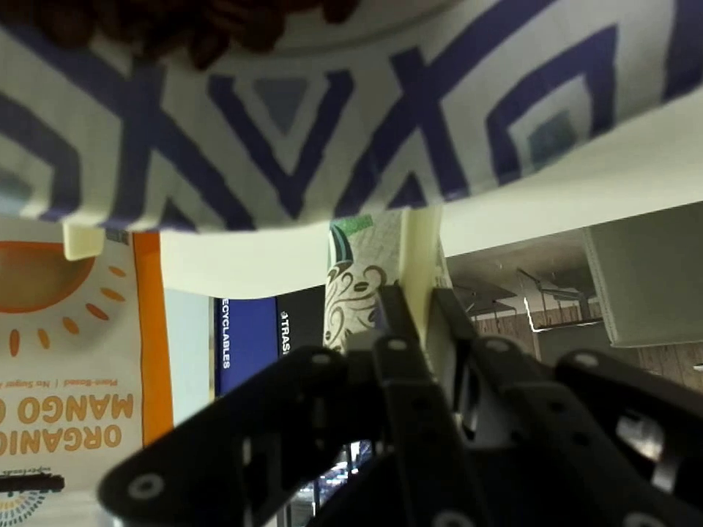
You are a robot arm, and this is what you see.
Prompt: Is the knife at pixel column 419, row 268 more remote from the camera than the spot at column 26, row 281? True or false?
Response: false

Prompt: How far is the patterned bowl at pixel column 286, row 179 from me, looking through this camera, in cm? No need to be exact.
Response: 11

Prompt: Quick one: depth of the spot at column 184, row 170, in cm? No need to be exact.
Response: 10

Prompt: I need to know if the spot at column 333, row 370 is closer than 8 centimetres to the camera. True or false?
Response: false

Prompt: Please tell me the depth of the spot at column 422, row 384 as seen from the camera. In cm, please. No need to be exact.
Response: 10

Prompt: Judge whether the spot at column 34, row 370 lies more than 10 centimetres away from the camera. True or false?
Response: true

